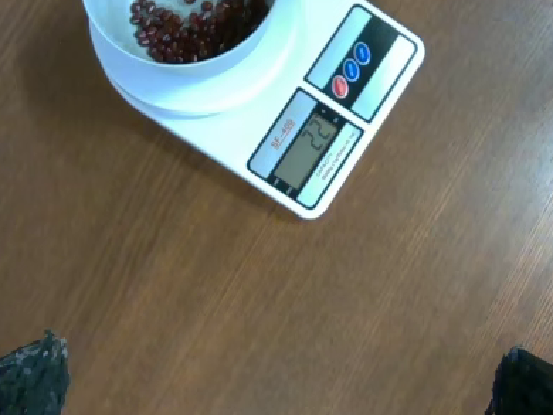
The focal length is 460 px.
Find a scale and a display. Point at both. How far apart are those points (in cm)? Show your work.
Scale: pixel (282, 116), depth ≈ 31.9 cm
Display: pixel (308, 149), depth ≈ 31.9 cm
Gap in the image plane ≈ 2.9 cm
Depth gap = 31.9 − 31.9 = 0.0 cm
Straight-line distance = √(gap in the image plane² + depth gap²) = √(2.9² + 0.0²) = 2.9 cm
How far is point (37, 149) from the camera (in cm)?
34.6
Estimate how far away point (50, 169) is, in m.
0.34
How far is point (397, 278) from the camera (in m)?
0.33
